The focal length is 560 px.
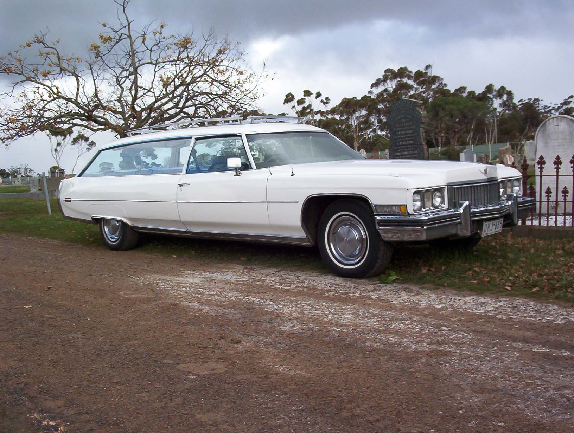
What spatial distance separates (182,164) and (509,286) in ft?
14.0

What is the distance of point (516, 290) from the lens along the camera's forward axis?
17.2 feet

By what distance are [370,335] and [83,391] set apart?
1.97 m

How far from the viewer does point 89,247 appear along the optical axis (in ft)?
30.1

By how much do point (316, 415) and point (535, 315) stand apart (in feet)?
8.05

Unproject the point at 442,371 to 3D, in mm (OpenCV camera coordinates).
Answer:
(929, 923, 3357)

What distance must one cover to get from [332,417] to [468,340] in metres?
1.50

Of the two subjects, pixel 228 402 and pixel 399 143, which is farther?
pixel 399 143

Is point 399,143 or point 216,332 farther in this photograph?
point 399,143

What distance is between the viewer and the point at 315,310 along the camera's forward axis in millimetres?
4770

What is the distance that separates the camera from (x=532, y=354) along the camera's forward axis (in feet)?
11.8

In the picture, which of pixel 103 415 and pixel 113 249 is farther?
pixel 113 249

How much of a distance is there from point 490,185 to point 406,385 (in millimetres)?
3389

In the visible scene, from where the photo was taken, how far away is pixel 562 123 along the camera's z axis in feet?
40.1

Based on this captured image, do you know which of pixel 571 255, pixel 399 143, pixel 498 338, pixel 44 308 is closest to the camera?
pixel 498 338

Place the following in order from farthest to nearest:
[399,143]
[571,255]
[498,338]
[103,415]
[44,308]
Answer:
[399,143]
[571,255]
[44,308]
[498,338]
[103,415]

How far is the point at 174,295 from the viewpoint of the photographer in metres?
5.47

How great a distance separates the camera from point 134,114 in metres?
18.7

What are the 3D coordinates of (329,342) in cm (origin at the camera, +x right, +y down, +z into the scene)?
(30, 88, 393)

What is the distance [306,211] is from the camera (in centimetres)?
609

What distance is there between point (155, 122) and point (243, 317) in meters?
14.9

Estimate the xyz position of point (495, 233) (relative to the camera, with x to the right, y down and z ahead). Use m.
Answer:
(2.19, 0.18, 5.94)

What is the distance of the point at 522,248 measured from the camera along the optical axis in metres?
6.91
